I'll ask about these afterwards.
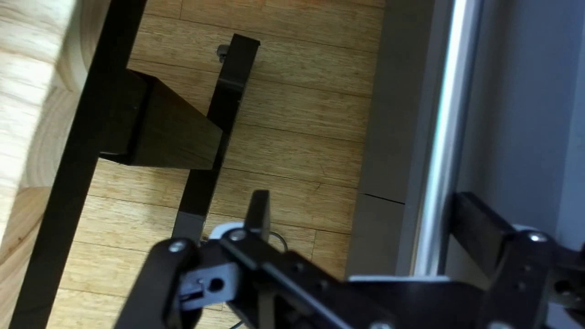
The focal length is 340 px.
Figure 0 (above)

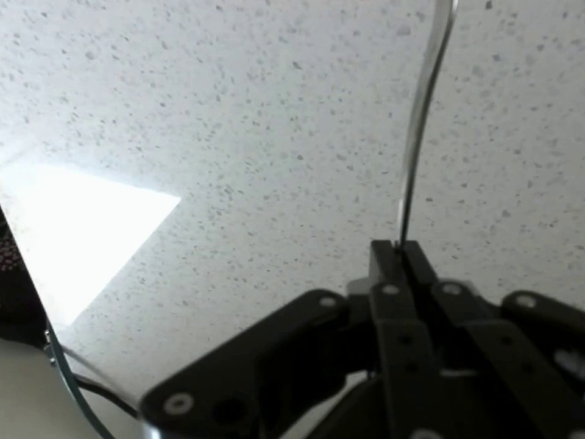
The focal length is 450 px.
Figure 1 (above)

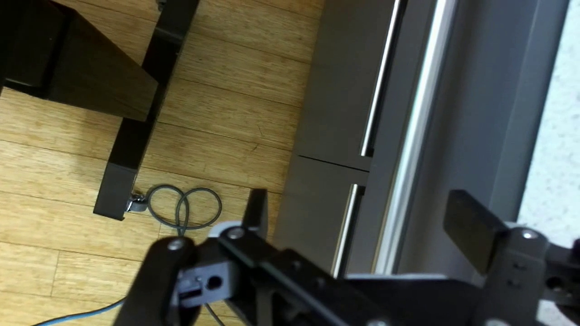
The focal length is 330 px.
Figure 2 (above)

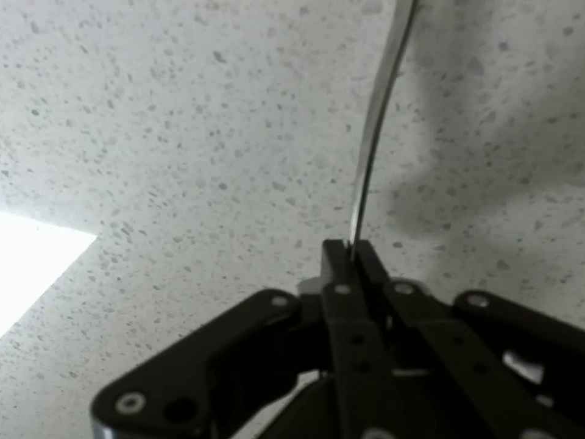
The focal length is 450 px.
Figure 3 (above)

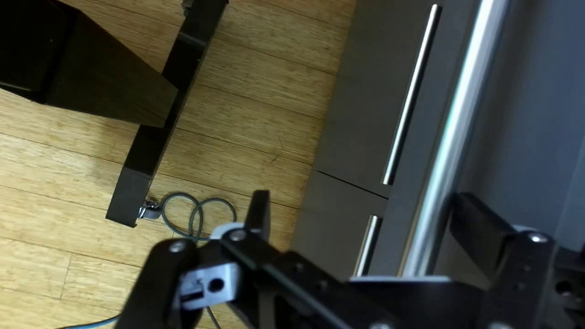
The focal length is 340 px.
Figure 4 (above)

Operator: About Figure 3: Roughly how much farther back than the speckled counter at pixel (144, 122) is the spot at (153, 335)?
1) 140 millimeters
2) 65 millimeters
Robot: 2
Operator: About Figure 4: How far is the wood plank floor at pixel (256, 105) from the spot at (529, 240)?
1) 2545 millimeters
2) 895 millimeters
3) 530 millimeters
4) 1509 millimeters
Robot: 2
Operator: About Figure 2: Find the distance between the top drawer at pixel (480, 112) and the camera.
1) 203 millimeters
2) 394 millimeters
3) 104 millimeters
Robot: 1
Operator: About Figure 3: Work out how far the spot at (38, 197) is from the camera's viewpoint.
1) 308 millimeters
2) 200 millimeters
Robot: 2
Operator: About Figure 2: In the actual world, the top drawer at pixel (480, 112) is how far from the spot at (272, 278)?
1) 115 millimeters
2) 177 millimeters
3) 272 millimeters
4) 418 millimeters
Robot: 2
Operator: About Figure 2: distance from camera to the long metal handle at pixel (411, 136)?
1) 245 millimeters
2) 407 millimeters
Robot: 1
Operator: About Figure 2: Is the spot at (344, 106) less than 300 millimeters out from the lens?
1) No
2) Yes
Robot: 1
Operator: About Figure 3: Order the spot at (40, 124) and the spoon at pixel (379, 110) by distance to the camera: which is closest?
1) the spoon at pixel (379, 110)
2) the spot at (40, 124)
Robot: 1
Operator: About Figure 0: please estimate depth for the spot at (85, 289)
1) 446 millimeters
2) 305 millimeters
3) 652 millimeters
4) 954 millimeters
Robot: 4
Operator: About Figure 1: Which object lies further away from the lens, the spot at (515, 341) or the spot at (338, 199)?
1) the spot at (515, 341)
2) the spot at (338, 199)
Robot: 2
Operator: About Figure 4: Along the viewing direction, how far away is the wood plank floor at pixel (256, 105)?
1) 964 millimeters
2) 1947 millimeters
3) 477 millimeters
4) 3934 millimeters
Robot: 1
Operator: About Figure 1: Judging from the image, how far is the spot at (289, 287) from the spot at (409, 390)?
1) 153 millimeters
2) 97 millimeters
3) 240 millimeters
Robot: 3
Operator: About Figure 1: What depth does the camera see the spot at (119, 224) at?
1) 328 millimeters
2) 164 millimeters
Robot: 1
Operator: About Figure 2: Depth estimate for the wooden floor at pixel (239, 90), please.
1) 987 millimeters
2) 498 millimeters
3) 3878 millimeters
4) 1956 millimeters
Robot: 1
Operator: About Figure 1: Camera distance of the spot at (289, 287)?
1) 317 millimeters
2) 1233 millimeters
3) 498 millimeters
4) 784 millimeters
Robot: 1
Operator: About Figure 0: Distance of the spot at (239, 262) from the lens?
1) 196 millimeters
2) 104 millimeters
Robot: 2
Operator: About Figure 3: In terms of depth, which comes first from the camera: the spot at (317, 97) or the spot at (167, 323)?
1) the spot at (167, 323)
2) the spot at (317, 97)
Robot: 2
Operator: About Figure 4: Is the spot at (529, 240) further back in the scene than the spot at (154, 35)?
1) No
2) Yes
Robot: 1
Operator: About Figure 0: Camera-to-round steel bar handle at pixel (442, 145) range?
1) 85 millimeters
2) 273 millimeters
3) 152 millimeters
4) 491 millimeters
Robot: 3
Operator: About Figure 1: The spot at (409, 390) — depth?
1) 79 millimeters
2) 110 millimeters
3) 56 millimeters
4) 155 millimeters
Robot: 1
